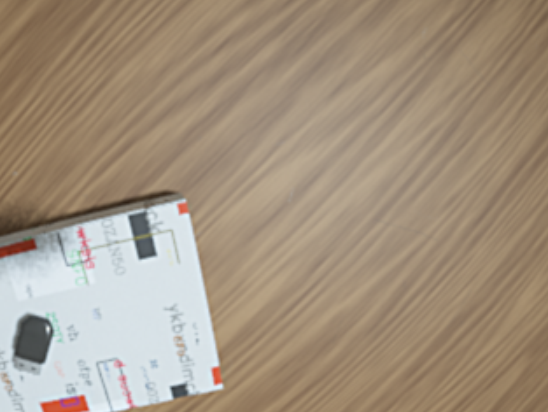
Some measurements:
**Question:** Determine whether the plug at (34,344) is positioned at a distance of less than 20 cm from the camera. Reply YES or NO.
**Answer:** NO

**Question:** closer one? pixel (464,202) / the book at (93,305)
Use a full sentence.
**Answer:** Out of pixel (464,202) and the book at (93,305), closest to the camera is the book at (93,305).

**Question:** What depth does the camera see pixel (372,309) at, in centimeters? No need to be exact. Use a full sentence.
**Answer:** In this image, the depth of pixel (372,309) is roughly 35 cm.

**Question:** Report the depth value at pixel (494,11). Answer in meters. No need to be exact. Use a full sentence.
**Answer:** The depth of pixel (494,11) is 0.33 m.

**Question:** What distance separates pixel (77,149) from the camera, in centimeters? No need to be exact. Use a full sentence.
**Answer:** In camera coordinates, pixel (77,149) has a depth of 27 cm.

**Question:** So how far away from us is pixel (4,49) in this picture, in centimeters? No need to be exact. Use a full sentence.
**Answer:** The z-distance from the camera to pixel (4,49) is 25 cm.

